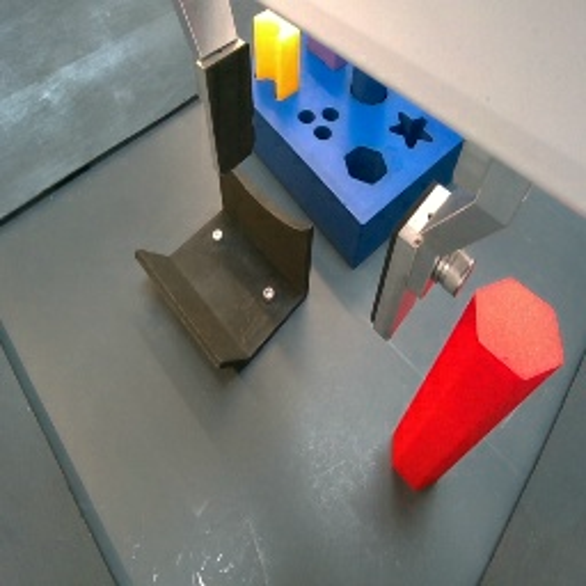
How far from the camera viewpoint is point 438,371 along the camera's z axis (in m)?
0.200

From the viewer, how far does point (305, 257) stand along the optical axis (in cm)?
30.4

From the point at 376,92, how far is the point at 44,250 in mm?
373

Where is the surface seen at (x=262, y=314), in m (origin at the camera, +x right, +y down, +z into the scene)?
(-0.022, 0.015, 0.328)

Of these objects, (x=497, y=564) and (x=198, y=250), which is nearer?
(x=497, y=564)

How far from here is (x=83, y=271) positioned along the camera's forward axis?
13.94 inches

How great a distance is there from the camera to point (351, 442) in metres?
0.285

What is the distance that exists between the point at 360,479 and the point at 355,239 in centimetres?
15.8

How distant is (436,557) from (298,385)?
0.137 metres

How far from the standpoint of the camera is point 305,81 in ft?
1.362

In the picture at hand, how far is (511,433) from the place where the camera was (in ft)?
0.949

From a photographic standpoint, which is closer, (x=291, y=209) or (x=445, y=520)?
(x=445, y=520)

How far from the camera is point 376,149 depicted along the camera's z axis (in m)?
0.362

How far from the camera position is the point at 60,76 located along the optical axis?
396 mm

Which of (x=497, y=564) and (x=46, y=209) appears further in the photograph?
(x=46, y=209)

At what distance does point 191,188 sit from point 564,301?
1.301 feet

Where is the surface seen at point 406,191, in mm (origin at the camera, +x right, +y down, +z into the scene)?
(115, -73, 342)
